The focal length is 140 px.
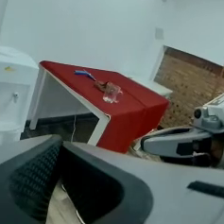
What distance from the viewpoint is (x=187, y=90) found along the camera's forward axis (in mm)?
2554

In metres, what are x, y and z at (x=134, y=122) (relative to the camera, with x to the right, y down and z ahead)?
(0.152, 0.070, 1.023)

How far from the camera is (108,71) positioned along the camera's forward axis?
1.81 metres

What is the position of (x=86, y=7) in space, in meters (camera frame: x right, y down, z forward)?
(-0.174, -0.948, 1.075)

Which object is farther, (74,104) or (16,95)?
(74,104)

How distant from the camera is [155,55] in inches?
104.81

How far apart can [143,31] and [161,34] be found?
1.858ft

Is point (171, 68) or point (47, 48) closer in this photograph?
point (47, 48)

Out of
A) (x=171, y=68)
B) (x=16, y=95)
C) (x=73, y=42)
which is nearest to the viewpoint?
(x=16, y=95)

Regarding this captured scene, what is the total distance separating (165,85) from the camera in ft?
9.03

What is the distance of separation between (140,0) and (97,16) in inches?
33.41

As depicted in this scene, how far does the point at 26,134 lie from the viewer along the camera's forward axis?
1258 mm

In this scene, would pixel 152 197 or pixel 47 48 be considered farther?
pixel 47 48

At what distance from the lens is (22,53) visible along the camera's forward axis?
64.3 centimetres

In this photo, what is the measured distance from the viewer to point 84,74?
115.9 centimetres

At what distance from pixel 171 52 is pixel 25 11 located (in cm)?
258.1

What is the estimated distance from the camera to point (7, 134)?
73.2cm

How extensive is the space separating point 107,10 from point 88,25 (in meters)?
0.30

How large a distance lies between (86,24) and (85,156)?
1.40m

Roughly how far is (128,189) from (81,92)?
80.3cm

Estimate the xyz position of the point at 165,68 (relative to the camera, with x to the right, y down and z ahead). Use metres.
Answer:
(1.022, -0.766, 2.702)

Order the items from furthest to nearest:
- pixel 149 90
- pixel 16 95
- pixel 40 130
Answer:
pixel 149 90, pixel 40 130, pixel 16 95

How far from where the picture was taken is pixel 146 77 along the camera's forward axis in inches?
109.49
